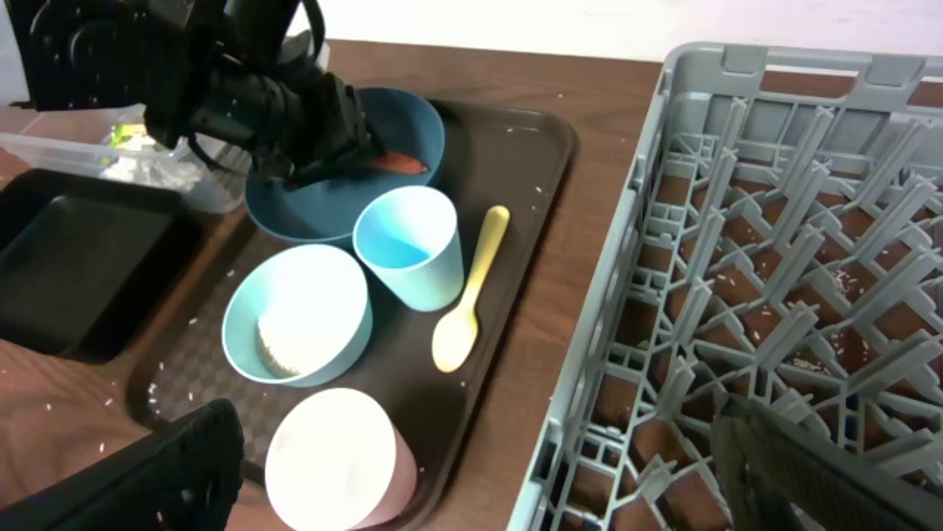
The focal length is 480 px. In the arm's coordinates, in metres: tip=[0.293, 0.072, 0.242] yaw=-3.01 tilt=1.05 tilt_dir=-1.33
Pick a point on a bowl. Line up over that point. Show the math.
Bowl: pixel (305, 286)
Where the gripper would land: below the image
Offset right in the image ~ -0.186 m
Offset up in the image ~ 0.194 m
Image right, in the arm's axes = (cos(yaw), sin(yaw)) = (cos(-3.01), sin(-3.01)) = (-0.991, -0.131)
Image up, in the arm's axes = (-sin(yaw), cos(yaw)) = (0.131, -0.991)
Move = offset right * image right + offset up * image up = -0.186 * (-0.991, -0.131) + 0.194 * (0.131, -0.991) = (0.210, -0.168) m
Goal = tip + move = (0.293, 0.072) + (0.210, -0.168) = (0.503, -0.096) m
Length of the move = sqrt(0.210**2 + (-0.168)**2) = 0.269 m
Lined up before the move (within 0.02 m)? 0.269 >= 0.02, so no
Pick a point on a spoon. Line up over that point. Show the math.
Spoon: pixel (457, 329)
Where the gripper would land: below the image
Offset right in the image ~ -0.057 m
Offset up in the image ~ 0.151 m
Image right, in the arm's axes = (cos(yaw), sin(yaw)) = (cos(-3.01), sin(-3.01)) = (-0.991, -0.131)
Image up, in the arm's axes = (-sin(yaw), cos(yaw)) = (0.131, -0.991)
Move = offset right * image right + offset up * image up = -0.057 * (-0.991, -0.131) + 0.151 * (0.131, -0.991) = (0.076, -0.142) m
Goal = tip + move = (0.293, 0.072) + (0.076, -0.142) = (0.369, -0.070) m
Length of the move = sqrt(0.076**2 + (-0.142)**2) = 0.161 m
Lined up before the move (within 0.02 m)? 0.161 >= 0.02, so no
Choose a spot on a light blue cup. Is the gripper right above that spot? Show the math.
Light blue cup: pixel (407, 248)
Where the gripper would land: below the image
Offset right in the image ~ -0.092 m
Offset up in the image ~ 0.211 m
Image right, in the arm's axes = (cos(yaw), sin(yaw)) = (cos(-3.01), sin(-3.01)) = (-0.991, -0.131)
Image up, in the arm's axes = (-sin(yaw), cos(yaw)) = (0.131, -0.991)
Move = offset right * image right + offset up * image up = -0.092 * (-0.991, -0.131) + 0.211 * (0.131, -0.991) = (0.119, -0.197) m
Goal = tip + move = (0.293, 0.072) + (0.119, -0.197) = (0.412, -0.125) m
Length of the move = sqrt(0.119**2 + (-0.197)**2) = 0.230 m
Lined up (within 0.02 m)? 0.230 >= 0.02, so no
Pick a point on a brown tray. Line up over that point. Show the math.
Brown tray: pixel (509, 146)
Where the gripper would land: below the image
Offset right in the image ~ -0.005 m
Offset up in the image ~ 0.355 m
Image right, in the arm's axes = (cos(yaw), sin(yaw)) = (cos(-3.01), sin(-3.01)) = (-0.991, -0.131)
Image up, in the arm's axes = (-sin(yaw), cos(yaw)) = (0.131, -0.991)
Move = offset right * image right + offset up * image up = -0.005 * (-0.991, -0.131) + 0.355 * (0.131, -0.991) = (0.051, -0.351) m
Goal = tip + move = (0.293, 0.072) + (0.051, -0.351) = (0.344, -0.279) m
Length of the move = sqrt(0.051**2 + (-0.351)**2) = 0.355 m
Lined up before the move (within 0.02 m)? 0.355 >= 0.02, so no
